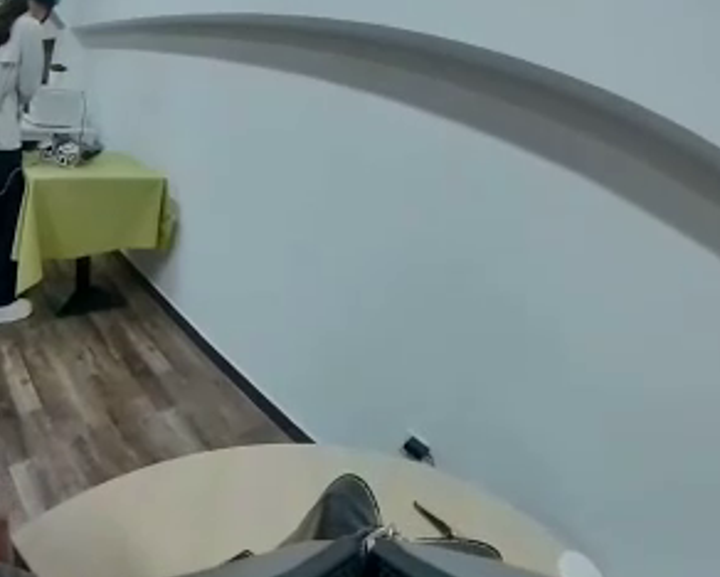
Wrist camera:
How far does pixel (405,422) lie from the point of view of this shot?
about 111.4 centimetres
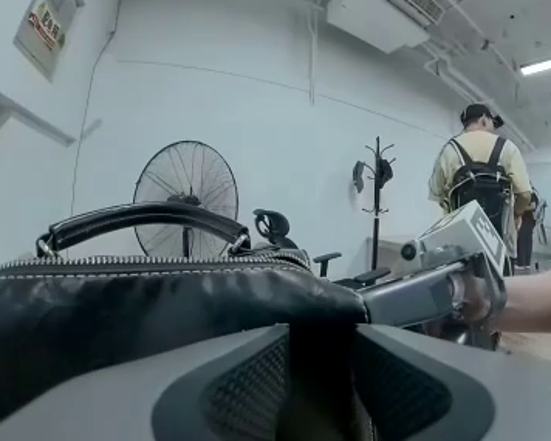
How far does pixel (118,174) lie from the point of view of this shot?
about 149.4 centimetres
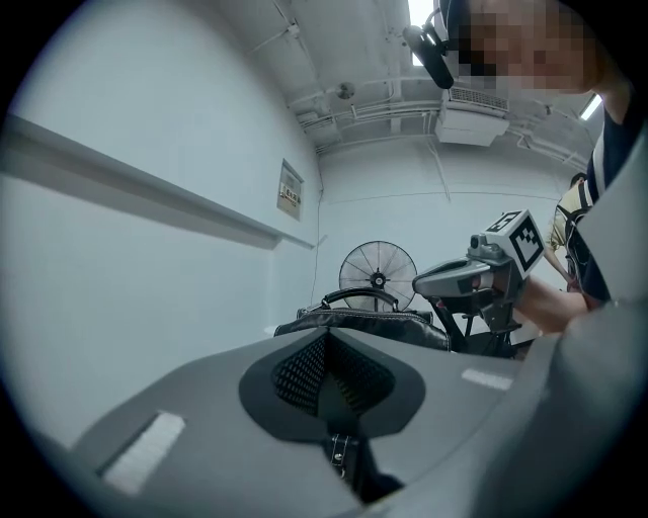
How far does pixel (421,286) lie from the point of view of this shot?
about 19.2 centimetres
